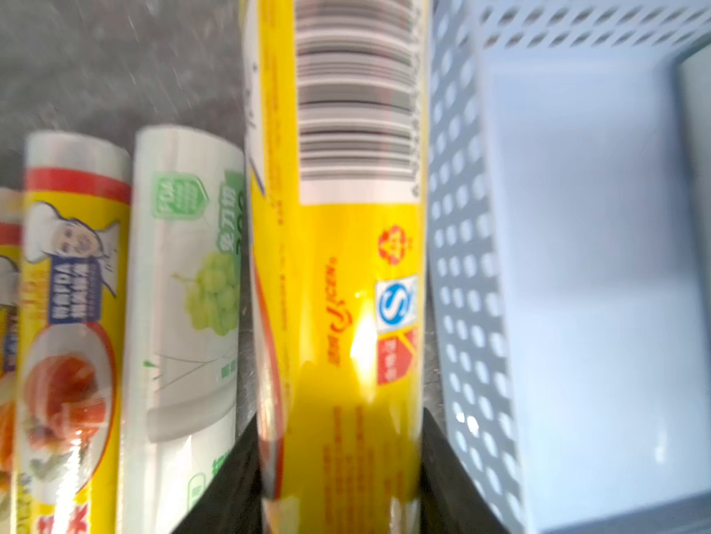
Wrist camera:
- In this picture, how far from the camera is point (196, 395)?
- about 12.5 cm
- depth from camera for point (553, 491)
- about 19.9 cm
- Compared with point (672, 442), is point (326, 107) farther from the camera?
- nope
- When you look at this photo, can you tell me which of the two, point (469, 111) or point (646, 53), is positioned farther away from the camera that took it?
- point (646, 53)
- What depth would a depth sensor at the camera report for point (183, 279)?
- about 12.2 cm
